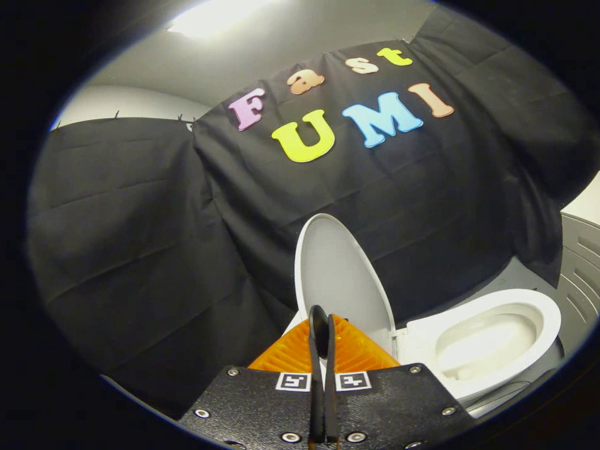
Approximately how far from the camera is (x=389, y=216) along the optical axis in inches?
36.34

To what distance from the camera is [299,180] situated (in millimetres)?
984

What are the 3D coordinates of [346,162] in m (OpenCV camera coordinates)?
(0.218, -0.352, 0.934)

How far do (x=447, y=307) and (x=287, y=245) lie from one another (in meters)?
1.044

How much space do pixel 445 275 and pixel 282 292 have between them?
92.9 cm

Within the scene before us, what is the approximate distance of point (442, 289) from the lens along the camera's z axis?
3.003ft

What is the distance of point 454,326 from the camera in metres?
0.386

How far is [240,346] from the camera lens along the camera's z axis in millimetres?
810

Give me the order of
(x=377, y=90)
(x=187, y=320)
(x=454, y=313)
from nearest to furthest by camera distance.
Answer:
(x=454, y=313) → (x=187, y=320) → (x=377, y=90)

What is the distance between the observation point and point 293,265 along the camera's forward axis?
1046 millimetres

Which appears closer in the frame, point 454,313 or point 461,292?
point 454,313

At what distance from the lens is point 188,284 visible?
79.1cm

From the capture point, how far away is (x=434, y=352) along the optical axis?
342 mm

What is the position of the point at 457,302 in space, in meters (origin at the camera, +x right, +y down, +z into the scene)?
(0.951, 0.546, 0.891)

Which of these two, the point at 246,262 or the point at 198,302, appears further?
the point at 246,262

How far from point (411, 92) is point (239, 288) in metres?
1.563

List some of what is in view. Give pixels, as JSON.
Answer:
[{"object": "toilet lid", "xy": [338, 274]}, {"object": "black cloth wall", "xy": [135, 237]}, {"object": "toilet bowl", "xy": [485, 344]}]

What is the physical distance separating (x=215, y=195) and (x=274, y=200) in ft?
1.192
